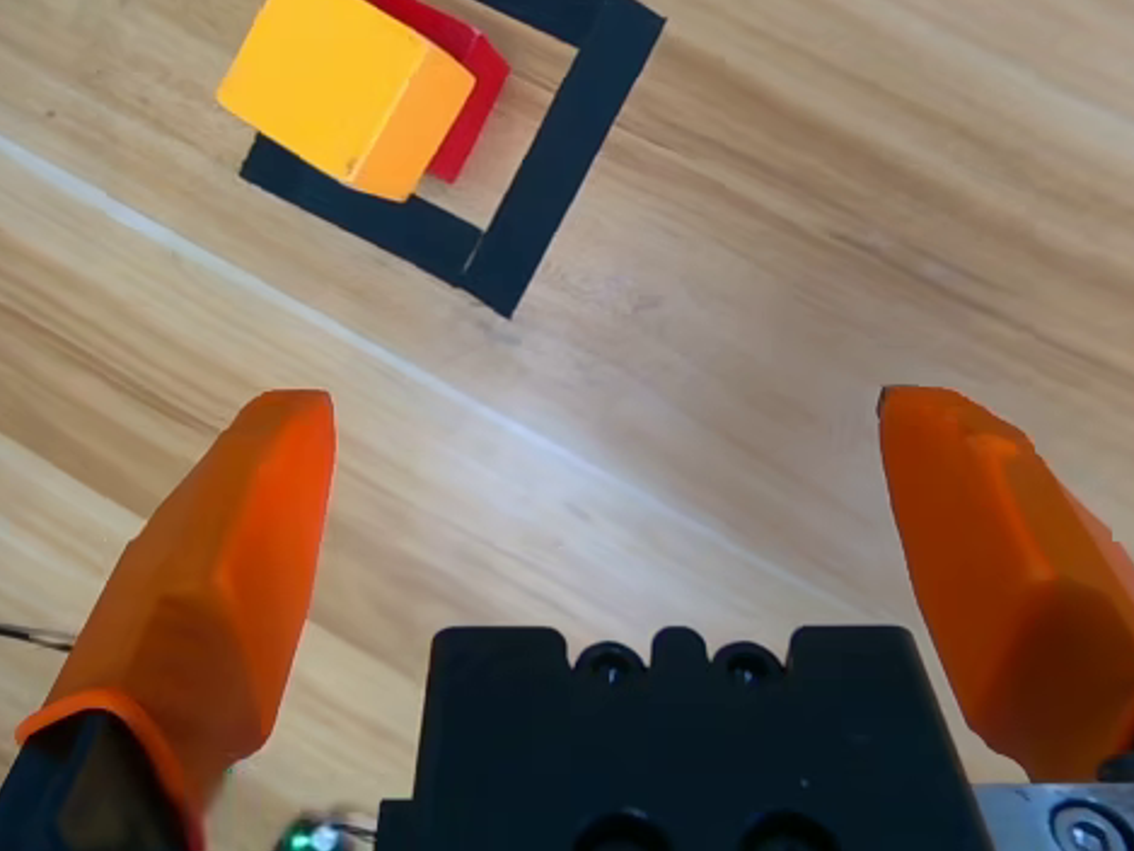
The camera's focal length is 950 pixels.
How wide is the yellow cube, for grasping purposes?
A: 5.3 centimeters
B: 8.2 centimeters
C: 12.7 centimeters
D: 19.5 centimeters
A
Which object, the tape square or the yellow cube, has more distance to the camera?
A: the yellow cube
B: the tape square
B
